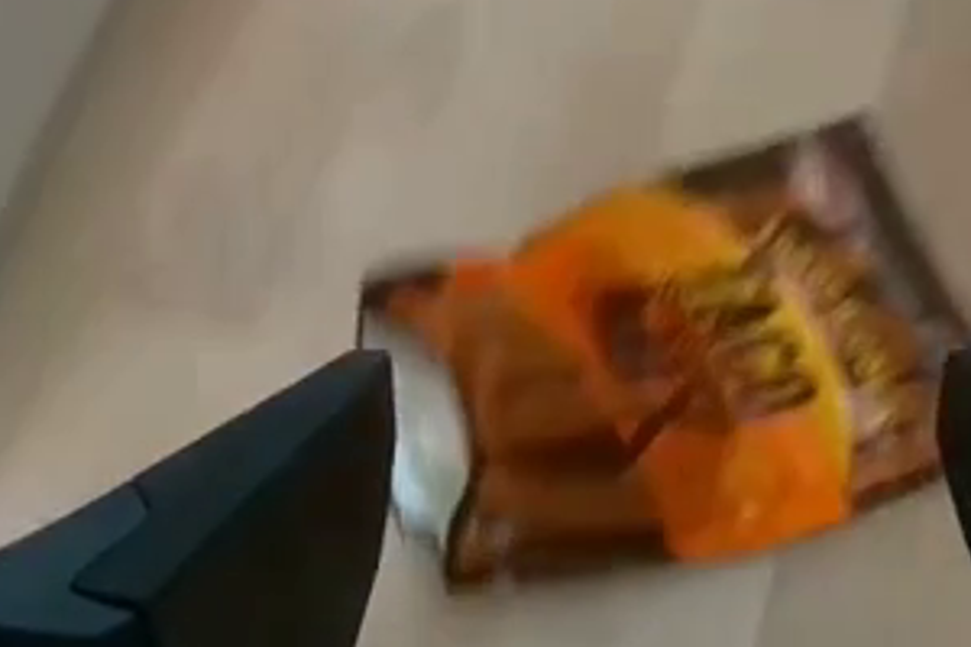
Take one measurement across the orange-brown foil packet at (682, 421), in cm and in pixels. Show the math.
Physical size ≈ 7.5 cm
Edge pixels: (609, 192), (725, 556)
Apparent size = √((725 - 609)² + (556 - 192)²) = 382 px
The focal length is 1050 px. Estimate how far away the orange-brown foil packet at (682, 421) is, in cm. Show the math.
Distance = focal length × physical size / apparent size = 1050 × 7.5 / 382 = 20.6 cm
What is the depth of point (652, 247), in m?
0.21
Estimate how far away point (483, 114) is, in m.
0.23
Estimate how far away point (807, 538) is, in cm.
20.1
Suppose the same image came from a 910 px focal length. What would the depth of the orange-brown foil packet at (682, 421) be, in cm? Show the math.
Distance = focal length × physical size / apparent size = 910 × 7.5 / 382 = 17.9 cm
